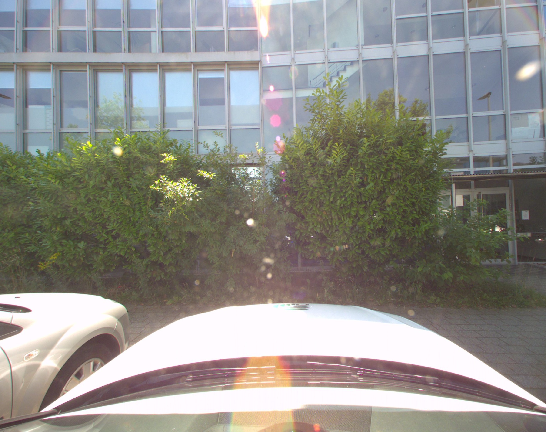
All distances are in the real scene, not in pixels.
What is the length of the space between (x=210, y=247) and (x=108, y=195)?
200 cm

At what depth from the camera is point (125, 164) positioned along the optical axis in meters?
4.17

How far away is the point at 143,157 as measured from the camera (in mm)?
4270

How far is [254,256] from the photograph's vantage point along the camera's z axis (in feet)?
13.1

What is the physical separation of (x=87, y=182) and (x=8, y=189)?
78.1 inches

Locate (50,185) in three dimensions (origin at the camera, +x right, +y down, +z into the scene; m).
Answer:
(-3.84, -0.52, 4.20)

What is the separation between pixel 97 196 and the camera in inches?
163

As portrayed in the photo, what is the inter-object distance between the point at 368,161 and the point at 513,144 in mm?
7714

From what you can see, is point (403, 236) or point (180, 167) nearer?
point (403, 236)

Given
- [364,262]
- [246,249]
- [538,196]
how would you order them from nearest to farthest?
[246,249], [364,262], [538,196]

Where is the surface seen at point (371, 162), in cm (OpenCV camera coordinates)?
(158, -84, 349)

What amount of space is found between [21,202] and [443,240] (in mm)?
8234

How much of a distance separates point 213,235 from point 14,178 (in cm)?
481

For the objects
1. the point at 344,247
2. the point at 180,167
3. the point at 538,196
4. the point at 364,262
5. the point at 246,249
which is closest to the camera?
the point at 246,249

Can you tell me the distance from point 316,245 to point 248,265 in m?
1.42

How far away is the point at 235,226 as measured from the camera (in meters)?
3.83

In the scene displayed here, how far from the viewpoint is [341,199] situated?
11.8 ft

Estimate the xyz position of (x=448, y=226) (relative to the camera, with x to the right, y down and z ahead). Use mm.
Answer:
(3133, 188, 3799)

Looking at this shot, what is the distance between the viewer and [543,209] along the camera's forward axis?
712 centimetres

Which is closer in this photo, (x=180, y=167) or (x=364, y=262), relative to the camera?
(x=364, y=262)

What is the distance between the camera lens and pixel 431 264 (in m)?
3.62

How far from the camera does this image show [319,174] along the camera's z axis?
3742 millimetres

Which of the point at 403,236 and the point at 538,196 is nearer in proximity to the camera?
the point at 403,236
